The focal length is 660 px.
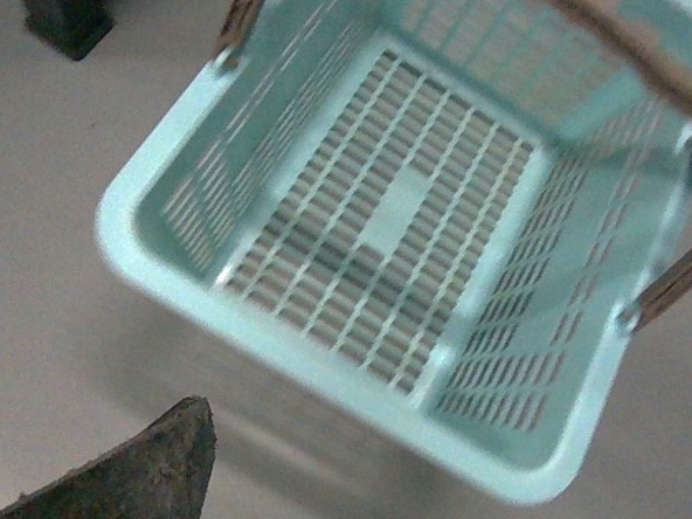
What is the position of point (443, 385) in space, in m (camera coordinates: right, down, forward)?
(0.077, 0.099, 0.510)

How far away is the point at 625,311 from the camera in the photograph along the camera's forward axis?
34.0 centimetres

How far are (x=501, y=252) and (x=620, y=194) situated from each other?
141 millimetres

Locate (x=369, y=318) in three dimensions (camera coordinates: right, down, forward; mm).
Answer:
(19, 46, 517)

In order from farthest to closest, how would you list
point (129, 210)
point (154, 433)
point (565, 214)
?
1. point (565, 214)
2. point (129, 210)
3. point (154, 433)

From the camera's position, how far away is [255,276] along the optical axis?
50.0 cm

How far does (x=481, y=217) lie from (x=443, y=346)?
4.74 inches

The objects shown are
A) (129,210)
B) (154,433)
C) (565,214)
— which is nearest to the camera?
(154,433)

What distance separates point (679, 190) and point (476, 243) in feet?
0.701

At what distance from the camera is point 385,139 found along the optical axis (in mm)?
563

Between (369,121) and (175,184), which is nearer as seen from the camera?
(175,184)

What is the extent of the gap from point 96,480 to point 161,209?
25.8 centimetres

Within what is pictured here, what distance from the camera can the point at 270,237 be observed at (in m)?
0.513

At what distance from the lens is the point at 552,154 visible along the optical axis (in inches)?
23.16

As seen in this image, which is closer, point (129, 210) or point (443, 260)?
point (129, 210)

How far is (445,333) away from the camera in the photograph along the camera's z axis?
526mm

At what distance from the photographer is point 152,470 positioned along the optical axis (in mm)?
85

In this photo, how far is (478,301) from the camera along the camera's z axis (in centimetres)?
53.7

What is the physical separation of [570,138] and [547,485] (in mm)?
358

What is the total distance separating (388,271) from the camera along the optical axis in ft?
1.745

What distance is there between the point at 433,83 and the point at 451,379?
26.3cm

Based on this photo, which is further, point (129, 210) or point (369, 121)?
point (369, 121)

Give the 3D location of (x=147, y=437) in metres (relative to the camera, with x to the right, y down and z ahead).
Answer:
(-0.025, 0.022, 0.085)
